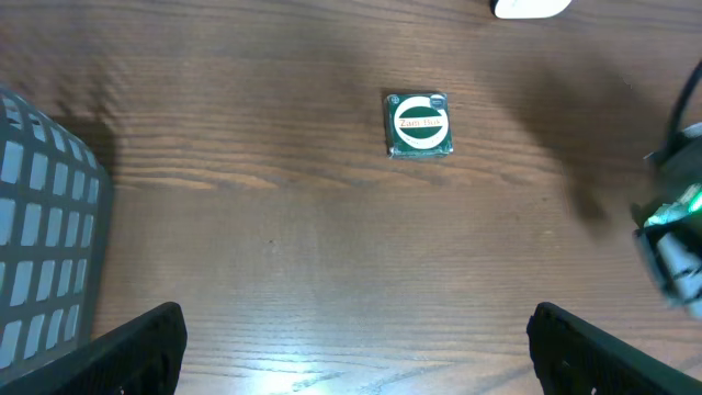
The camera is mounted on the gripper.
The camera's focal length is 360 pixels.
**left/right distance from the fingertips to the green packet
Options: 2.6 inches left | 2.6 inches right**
2.6 inches right

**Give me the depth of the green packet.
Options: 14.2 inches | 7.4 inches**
14.2 inches

